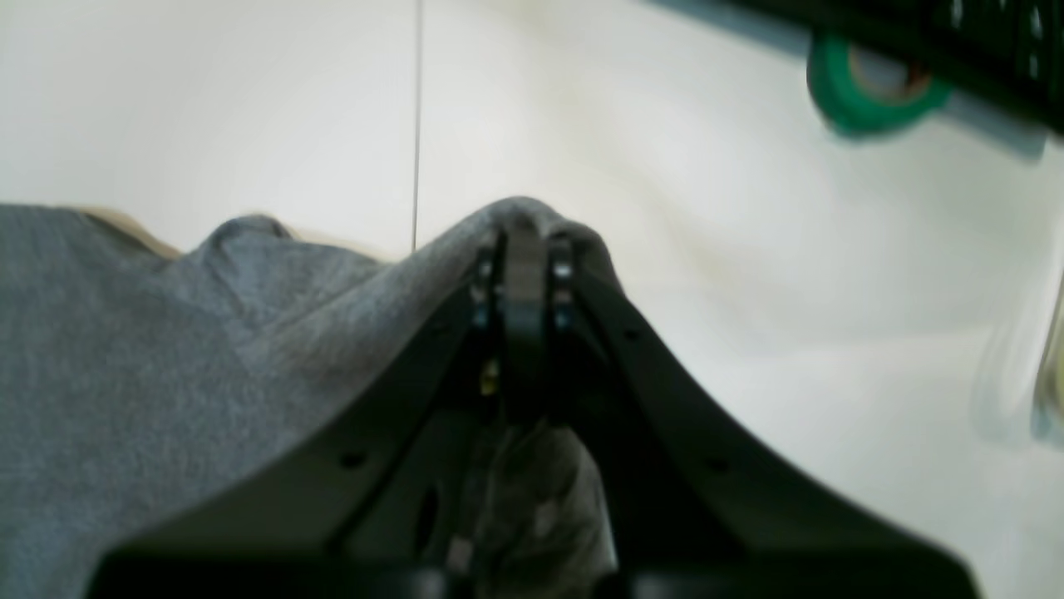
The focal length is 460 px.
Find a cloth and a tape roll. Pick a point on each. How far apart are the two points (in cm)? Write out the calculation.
Cloth: pixel (183, 360), depth ≈ 18.7 cm
Tape roll: pixel (866, 109), depth ≈ 19.0 cm
Offset across the image ≈ 30.3 cm
Depth offset = 19.0 − 18.7 = 0.3 cm
Straight-line distance = √(offset across the image² + depth offset²) = √(30.3² + 0.3²) = 30.3 cm
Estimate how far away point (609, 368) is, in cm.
7.9
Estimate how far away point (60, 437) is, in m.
0.187
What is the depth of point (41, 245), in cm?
20.1
